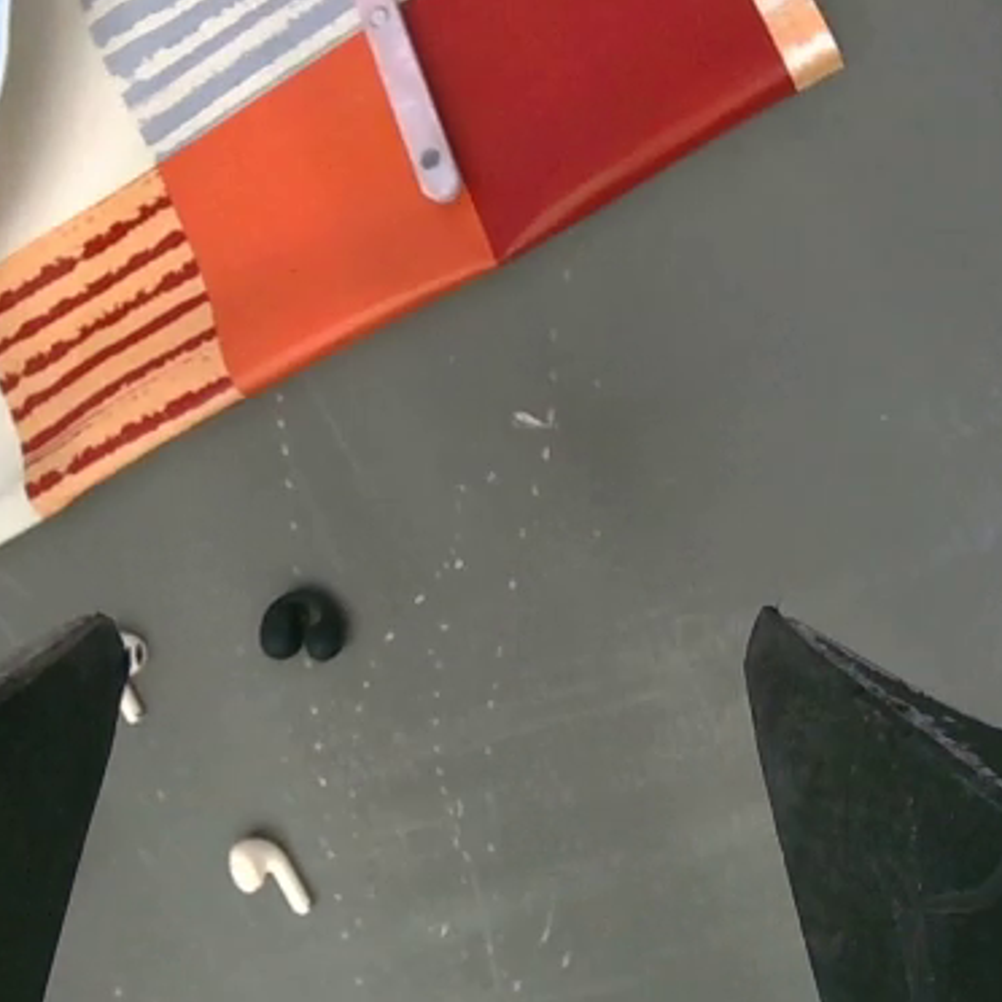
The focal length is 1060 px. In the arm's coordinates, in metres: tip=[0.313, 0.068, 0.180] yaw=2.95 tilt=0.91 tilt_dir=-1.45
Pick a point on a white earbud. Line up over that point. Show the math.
White earbud: pixel (254, 860)
Spot straight below the gripper: (651, 553)
Gap right in the picture ≈ -0.127 m
Gap up in the picture ≈ -0.104 m
Picture right, in the arm's axes = (cos(yaw), sin(yaw)) = (cos(2.95), sin(2.95)) = (-0.982, 0.190)
Picture up, in the arm's axes = (-sin(yaw), cos(yaw)) = (-0.190, -0.982)
Move = gap right × picture right + gap up × picture up = -0.127 × (-0.982, 0.190) + (-0.104) × (-0.190, -0.982) = (0.144, 0.078) m
Target = tip + move = (0.313, 0.068) + (0.144, 0.078) = (0.457, 0.146) m
Length of the move = √(0.144² + 0.078²) = 0.164 m
Lined up already (within 0.02 m)? 0.164 ≥ 0.02, so no
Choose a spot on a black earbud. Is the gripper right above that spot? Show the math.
Black earbud: pixel (303, 620)
Spot straight below the gripper: (651, 553)
Gap right in the picture ≈ -0.109 m
Gap up in the picture ≈ -0.025 m
Picture right, in the arm's axes = (cos(yaw), sin(yaw)) = (cos(2.95), sin(2.95)) = (-0.982, 0.190)
Picture up, in the arm's axes = (-sin(yaw), cos(yaw)) = (-0.190, -0.982)
Move = gap right × picture right + gap up × picture up = -0.109 × (-0.982, 0.190) + (-0.025) × (-0.190, -0.982) = (0.112, 0.004) m
Target = tip + move = (0.313, 0.068) + (0.112, 0.004) = (0.425, 0.072) m
Length of the move = √(0.112² + 0.004²) = 0.112 m
Lined up (within 0.02 m)? 0.112 ≥ 0.02, so no
